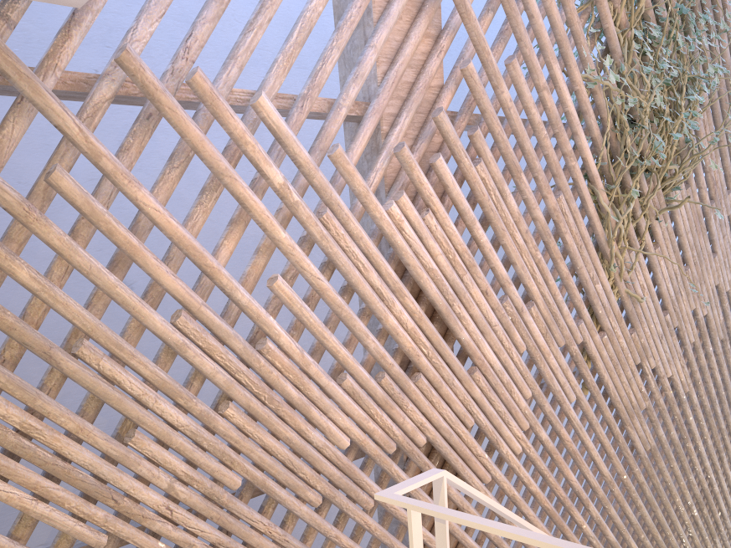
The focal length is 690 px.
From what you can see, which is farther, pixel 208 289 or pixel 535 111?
pixel 535 111

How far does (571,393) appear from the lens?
242 centimetres

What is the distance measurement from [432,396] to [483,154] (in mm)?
626

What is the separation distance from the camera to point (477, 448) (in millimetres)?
2019

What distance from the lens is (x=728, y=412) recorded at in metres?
3.66

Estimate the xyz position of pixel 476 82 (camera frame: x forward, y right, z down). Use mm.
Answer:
(2029, 272, -431)

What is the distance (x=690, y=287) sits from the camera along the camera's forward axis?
10.4 feet

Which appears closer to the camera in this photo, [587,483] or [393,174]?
[393,174]

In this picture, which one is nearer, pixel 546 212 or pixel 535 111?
pixel 535 111

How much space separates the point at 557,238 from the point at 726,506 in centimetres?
262

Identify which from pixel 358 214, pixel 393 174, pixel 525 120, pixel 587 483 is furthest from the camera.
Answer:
pixel 587 483

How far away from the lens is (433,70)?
1997 mm

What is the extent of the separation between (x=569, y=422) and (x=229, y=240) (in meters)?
1.49

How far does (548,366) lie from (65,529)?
1.63 m

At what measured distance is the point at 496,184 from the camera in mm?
2110

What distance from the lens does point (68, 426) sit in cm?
117

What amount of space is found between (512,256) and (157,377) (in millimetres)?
1199

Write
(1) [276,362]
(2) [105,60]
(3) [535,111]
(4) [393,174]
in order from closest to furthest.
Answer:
1. (1) [276,362]
2. (4) [393,174]
3. (3) [535,111]
4. (2) [105,60]

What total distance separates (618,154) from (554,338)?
0.64m

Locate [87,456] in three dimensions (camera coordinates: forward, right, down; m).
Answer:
(1.18, -0.48, 0.29)

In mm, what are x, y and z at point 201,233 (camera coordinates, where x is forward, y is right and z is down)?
(3188, -685, -149)

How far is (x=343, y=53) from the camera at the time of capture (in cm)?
197

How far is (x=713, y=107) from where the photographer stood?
10.5 feet
